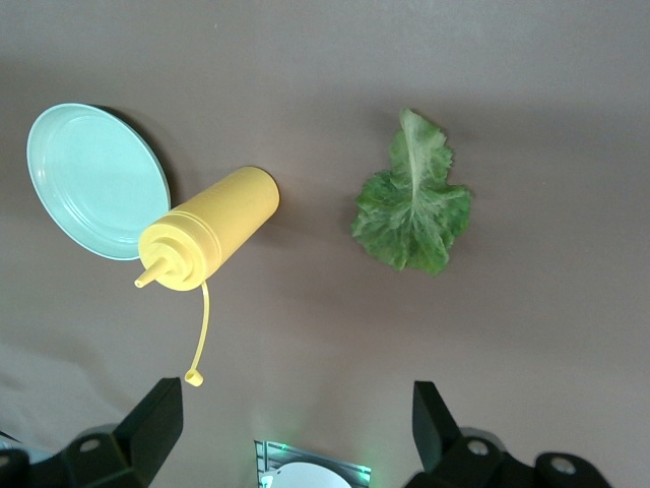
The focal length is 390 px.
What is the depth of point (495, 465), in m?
0.097
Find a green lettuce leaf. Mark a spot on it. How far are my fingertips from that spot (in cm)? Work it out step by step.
Where the fingertips would meet: pixel (301, 389), depth ≈ 16.4 cm
Green lettuce leaf: pixel (411, 216), depth ≈ 40.1 cm
Forward = object depth − fingertip depth = 40.1 − 16.4 = 23.7 cm
Right of the fingertips ≈ 9.7 cm
Down from the fingertips ≈ -9.0 cm
Straight-line distance = √(forward² + right² + down²) = √(23.7² + 9.7² + (-9.0)²) = 27.1 cm
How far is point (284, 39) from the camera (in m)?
0.372
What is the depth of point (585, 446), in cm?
49.2
